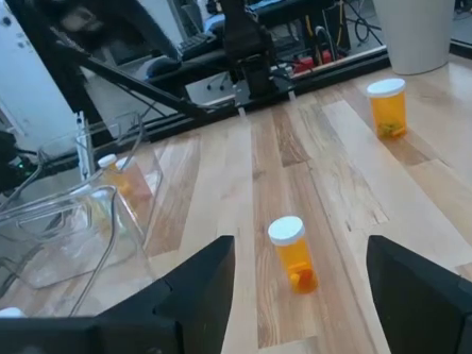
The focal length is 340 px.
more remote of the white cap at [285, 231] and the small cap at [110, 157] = small cap
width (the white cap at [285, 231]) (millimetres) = 28
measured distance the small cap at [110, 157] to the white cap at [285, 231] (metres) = 0.416
